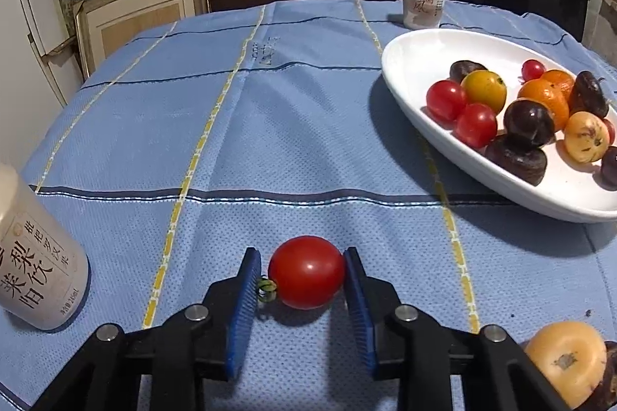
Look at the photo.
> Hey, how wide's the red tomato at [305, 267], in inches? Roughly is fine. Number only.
1
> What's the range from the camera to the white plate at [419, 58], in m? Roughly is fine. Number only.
0.24
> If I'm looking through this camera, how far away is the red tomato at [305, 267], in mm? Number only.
108
